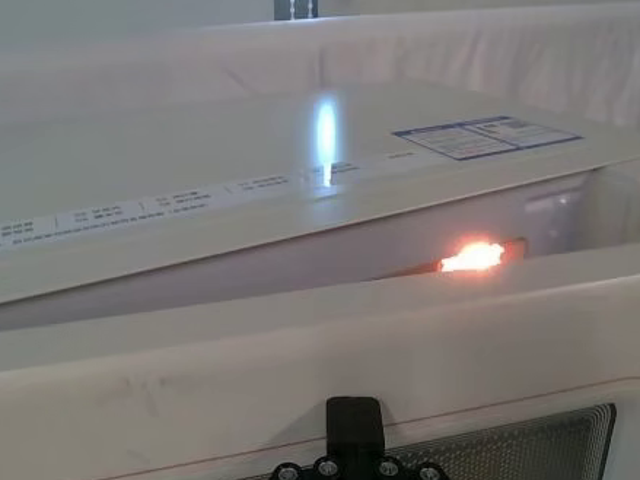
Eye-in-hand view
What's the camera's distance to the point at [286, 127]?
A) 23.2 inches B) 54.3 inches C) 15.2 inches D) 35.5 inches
C
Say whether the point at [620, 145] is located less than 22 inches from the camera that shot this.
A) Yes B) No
A
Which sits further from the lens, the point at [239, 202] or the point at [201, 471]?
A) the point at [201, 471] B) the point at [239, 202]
B
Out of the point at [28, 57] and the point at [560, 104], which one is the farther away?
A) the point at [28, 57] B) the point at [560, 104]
B
